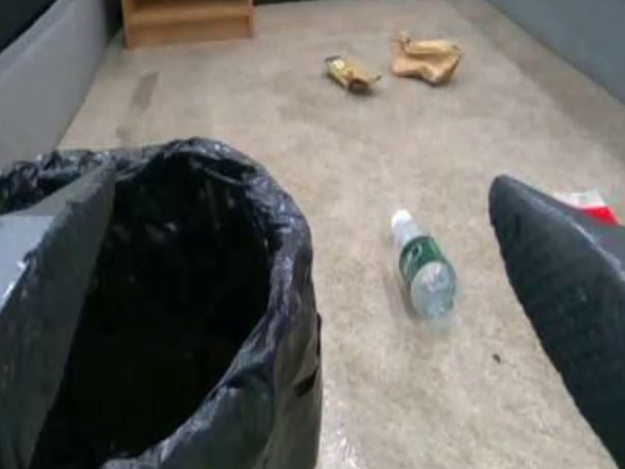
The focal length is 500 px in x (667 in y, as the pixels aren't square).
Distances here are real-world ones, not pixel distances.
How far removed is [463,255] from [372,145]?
0.31m

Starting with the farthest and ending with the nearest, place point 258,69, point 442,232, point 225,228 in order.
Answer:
1. point 258,69
2. point 442,232
3. point 225,228

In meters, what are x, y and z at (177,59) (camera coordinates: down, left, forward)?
(-0.376, 0.385, 1.381)

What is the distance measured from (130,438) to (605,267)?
0.42 meters

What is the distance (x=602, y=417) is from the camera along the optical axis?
0.10 meters

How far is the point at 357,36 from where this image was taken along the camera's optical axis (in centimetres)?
150.1

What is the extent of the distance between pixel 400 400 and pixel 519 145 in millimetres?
584

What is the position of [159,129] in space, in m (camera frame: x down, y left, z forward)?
(-0.175, 0.337, 1.073)

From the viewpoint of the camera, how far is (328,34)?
1.52 m

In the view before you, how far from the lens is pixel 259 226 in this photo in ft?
1.11

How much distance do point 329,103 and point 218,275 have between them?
2.687 feet

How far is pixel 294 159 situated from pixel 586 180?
51.7cm

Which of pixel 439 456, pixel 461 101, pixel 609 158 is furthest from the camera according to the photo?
pixel 461 101

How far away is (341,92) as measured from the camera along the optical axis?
3.946ft

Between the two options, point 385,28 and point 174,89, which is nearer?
point 174,89

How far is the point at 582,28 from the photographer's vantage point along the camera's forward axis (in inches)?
48.04

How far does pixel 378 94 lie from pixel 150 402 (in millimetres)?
896

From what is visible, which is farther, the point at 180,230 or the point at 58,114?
the point at 58,114

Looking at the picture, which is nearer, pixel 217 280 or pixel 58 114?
pixel 217 280

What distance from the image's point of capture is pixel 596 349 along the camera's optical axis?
103 millimetres

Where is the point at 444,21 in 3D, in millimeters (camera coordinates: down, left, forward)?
(-508, -415, 1599)

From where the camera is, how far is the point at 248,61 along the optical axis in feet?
4.46

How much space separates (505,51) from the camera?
4.551 feet
